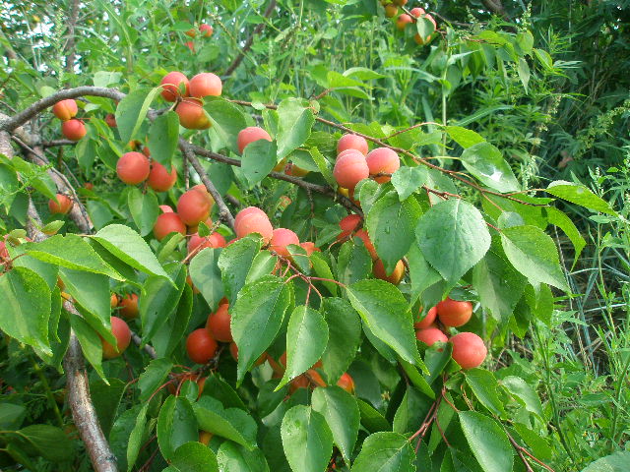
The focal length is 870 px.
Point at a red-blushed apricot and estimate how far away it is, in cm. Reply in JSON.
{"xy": [120, 339], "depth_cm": 93.5}
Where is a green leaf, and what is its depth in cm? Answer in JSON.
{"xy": [386, 316], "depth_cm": 77.1}
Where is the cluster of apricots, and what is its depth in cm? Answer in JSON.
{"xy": [461, 340], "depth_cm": 87.0}
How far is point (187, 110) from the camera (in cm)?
98.0
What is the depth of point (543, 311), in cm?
85.0
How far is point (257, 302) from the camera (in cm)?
76.3
